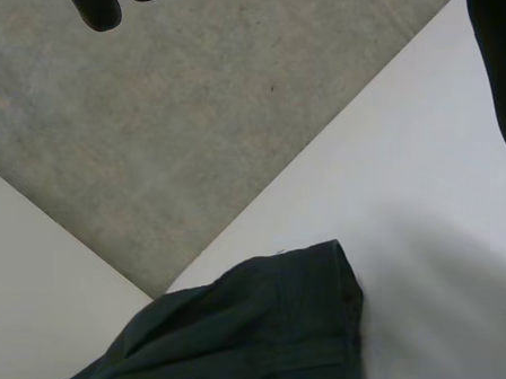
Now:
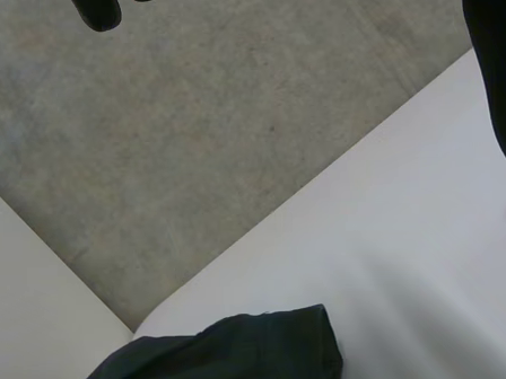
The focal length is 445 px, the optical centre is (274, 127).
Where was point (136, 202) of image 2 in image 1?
[144, 176]
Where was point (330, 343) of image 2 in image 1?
[349, 277]
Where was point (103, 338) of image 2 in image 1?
[129, 311]
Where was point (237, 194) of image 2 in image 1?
[245, 157]
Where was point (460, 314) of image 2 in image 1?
[477, 232]
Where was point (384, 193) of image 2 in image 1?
[391, 134]
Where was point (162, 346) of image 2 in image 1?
[181, 298]
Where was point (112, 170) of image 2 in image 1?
[117, 147]
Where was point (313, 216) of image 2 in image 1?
[322, 168]
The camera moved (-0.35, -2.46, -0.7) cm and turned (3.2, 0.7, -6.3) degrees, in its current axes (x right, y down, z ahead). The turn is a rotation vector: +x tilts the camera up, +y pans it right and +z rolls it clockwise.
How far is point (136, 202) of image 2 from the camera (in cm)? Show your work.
Same point in image 1: (144, 176)
Lens distortion: small
Without the rotation = (144, 176) rotated by (-3.2, -0.7, 6.3) degrees = (131, 186)
Disparity in y = 186 − 202 = -16 px
Pixels from centre = 186 − 127 = 59 px
Depth = (focal length × move down − pixels from centre × move ahead) ÷ disparity = (445 × (-2.46) − 59 × (-0.7)) ÷ (-16) = (-1094.7 − (-41.3)) ÷ (-16) = -1053.4 ÷ (-16) = 65.8 cm
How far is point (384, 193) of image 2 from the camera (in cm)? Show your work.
Same point in image 1: (391, 134)
Lens distortion: small
Without the rotation = (391, 134) rotated by (-3.2, -0.7, 6.3) degrees = (383, 171)
Disparity in y = 171 − 193 = -22 px
Pixels from centre = 171 − 127 = 44 px
Depth = (focal length × move down − pixels from centre × move ahead) ÷ disparity = (445 × (-2.46) − 44 × (-0.7)) ÷ (-22) = (-1094.7 − (-30.8)) ÷ (-22) = -1063.9 ÷ (-22) = 48.4 cm
